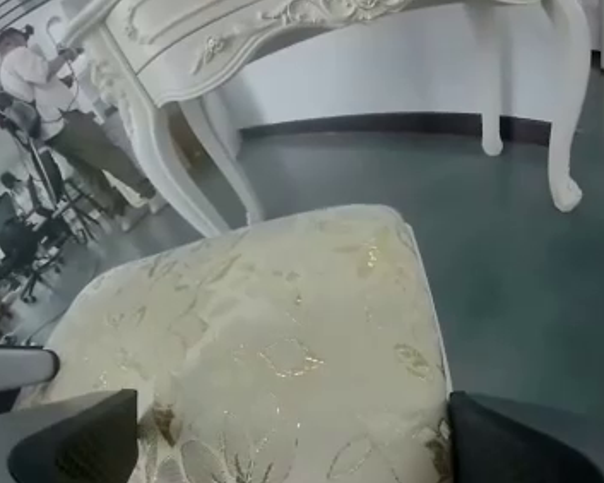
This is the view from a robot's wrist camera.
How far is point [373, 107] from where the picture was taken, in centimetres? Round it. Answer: 133 cm
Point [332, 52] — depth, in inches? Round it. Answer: 50 in
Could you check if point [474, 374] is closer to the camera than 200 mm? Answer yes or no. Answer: no
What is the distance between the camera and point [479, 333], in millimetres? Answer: 487 mm
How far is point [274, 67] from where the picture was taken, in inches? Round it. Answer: 63 in
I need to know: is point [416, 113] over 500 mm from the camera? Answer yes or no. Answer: yes
